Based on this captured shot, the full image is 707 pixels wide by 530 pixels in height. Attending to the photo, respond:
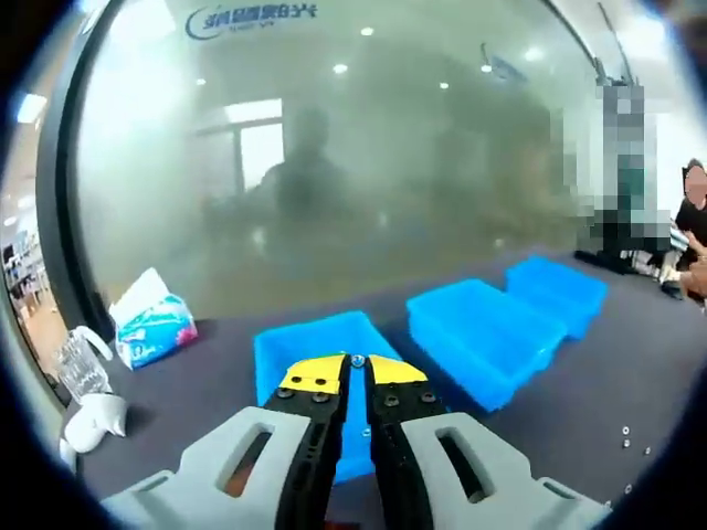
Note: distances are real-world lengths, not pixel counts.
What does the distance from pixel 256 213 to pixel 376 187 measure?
193 mm

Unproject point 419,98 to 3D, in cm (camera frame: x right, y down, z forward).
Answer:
(10.6, -28.4, 34.5)

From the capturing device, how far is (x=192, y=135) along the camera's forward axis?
0.247m

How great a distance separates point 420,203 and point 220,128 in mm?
358

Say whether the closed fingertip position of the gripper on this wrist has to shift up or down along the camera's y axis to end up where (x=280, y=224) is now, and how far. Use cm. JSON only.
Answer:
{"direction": "up", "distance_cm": 9.8}

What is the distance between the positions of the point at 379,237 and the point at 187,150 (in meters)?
0.349

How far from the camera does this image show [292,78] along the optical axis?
0.890ft

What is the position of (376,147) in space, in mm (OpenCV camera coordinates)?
(25, -176, 350)

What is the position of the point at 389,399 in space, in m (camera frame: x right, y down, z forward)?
(0.010, 0.049, 0.069)

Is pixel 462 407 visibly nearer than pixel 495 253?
Yes

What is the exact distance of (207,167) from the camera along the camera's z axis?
0.272 m

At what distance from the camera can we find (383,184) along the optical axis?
0.375 meters

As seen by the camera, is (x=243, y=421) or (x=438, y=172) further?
(x=438, y=172)

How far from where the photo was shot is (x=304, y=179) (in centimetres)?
33.0

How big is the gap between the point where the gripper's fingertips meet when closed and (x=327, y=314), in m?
0.233

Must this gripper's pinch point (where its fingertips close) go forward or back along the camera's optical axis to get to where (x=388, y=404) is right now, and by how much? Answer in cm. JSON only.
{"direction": "back", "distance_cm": 5.8}

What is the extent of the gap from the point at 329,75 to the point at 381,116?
11.1 centimetres

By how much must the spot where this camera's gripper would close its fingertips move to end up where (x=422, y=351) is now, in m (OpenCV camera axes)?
(0.074, 0.060, 0.126)

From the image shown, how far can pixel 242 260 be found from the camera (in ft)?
1.091

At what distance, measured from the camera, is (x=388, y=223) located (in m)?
0.398

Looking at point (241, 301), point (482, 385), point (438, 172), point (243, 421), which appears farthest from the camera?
point (438, 172)

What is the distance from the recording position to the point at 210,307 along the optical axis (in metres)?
0.332

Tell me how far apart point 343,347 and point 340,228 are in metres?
0.200

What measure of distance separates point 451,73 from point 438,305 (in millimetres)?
451

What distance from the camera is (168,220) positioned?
10.62 inches

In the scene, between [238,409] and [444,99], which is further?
[444,99]

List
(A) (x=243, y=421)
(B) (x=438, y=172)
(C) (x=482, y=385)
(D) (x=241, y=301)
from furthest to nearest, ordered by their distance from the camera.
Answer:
1. (B) (x=438, y=172)
2. (D) (x=241, y=301)
3. (C) (x=482, y=385)
4. (A) (x=243, y=421)
